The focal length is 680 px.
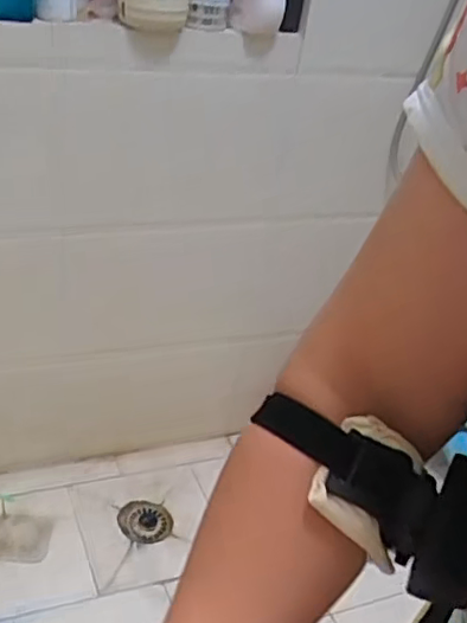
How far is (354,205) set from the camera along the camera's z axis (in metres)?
1.576

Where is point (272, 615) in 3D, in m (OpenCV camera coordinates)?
(0.018, 0.145, 0.318)

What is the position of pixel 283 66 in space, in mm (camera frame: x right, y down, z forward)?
(93, -464, 1326)

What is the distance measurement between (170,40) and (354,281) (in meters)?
1.000

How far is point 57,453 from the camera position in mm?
1593

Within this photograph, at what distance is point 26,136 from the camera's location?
1.260 meters

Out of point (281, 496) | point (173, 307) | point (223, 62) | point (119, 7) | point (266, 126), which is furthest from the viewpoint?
point (173, 307)

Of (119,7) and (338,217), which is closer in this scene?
(119,7)

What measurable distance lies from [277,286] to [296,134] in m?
0.356

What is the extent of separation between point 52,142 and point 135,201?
214 mm

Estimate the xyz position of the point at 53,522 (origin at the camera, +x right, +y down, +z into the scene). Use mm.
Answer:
(-396, 467, 1445)

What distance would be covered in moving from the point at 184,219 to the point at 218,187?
97 mm

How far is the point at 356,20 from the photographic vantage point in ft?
4.482

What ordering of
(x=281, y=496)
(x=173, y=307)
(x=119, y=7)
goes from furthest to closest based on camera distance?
(x=173, y=307) > (x=119, y=7) > (x=281, y=496)

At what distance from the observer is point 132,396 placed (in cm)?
162.3

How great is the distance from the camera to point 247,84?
1304mm

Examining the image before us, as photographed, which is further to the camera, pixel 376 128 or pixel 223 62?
pixel 376 128

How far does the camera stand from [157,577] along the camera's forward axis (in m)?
1.377

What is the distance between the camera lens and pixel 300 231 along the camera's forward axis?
1.552 metres

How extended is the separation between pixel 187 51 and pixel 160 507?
97.6 centimetres

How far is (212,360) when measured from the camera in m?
1.672

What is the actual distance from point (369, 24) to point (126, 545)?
1.184 m

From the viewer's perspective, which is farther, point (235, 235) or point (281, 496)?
point (235, 235)
